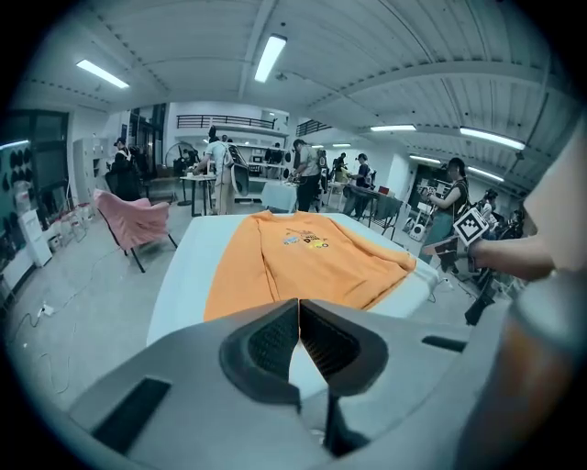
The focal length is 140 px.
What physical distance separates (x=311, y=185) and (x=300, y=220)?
2.157 meters

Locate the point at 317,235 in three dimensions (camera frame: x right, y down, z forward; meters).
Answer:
(0.078, 0.012, 0.495)

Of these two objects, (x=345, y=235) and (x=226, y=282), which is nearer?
(x=226, y=282)

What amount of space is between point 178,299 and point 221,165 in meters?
1.948

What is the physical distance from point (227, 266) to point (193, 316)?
131mm

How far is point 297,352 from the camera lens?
161mm

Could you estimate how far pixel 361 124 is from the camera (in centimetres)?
350.9

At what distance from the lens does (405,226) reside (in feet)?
10.675

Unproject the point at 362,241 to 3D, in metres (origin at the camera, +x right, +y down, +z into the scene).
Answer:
(0.235, 0.035, 0.461)

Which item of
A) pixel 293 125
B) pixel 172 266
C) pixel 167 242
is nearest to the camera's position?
pixel 172 266

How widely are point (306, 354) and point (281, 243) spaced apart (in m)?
0.292

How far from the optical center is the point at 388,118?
260.9 centimetres

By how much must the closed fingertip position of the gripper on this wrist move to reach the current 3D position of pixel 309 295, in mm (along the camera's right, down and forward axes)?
(18, 68, 142)

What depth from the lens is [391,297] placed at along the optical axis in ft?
0.875

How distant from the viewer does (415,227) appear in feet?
9.548

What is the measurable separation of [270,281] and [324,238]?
0.273 m

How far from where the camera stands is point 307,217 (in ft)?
2.005

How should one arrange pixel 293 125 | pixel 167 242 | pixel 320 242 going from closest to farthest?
pixel 320 242
pixel 167 242
pixel 293 125

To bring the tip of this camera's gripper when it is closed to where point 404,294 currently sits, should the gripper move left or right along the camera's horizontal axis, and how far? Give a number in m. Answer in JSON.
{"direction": "right", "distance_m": 0.261}

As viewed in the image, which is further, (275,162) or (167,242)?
(275,162)

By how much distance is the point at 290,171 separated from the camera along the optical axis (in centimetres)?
343.1

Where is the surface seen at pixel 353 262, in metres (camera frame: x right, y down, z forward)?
(0.162, 0.085, 0.370)

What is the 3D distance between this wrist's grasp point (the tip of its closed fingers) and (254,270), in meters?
0.209

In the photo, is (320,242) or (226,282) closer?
(226,282)

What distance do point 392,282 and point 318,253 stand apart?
21.3cm

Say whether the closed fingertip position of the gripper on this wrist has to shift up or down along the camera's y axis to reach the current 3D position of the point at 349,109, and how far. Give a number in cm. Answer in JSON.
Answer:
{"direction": "up", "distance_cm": 325.0}

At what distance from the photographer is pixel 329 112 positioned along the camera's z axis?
322.7 centimetres
